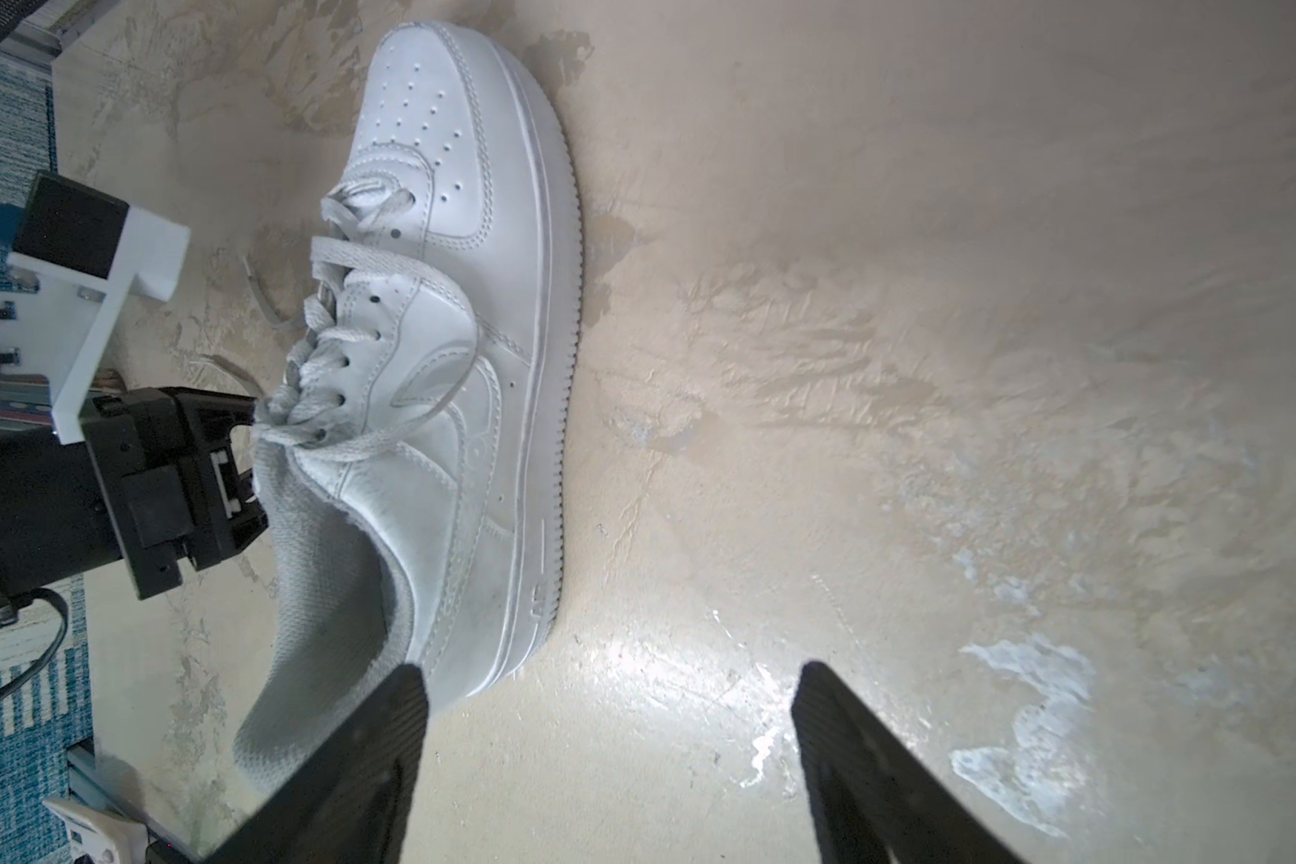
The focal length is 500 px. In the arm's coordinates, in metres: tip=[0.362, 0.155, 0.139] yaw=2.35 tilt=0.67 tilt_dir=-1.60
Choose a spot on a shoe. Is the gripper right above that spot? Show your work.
Shoe: at (460, 361)
Spot straight below the gripper: (749, 546)
Error right in the picture ≈ -0.091 m
Error up in the picture ≈ 0.069 m
Picture right, in the arm's axes = (cos(yaw), sin(yaw)) = (cos(2.35), sin(2.35)) = (-0.703, 0.711)
Picture up, in the arm's axes = (-sin(yaw), cos(yaw)) = (-0.711, -0.703)
Move = error right * picture right + error up * picture up = -0.091 * (-0.703, 0.711) + 0.069 * (-0.711, -0.703) = (0.015, -0.113) m
New position = tip + move = (0.362, 0.155) + (0.015, -0.113) = (0.377, 0.042) m
Distance to move = sqrt(0.015^2 + (-0.113)^2) = 0.114 m
Lined up (within 0.02 m)? 0.114 >= 0.02, so no
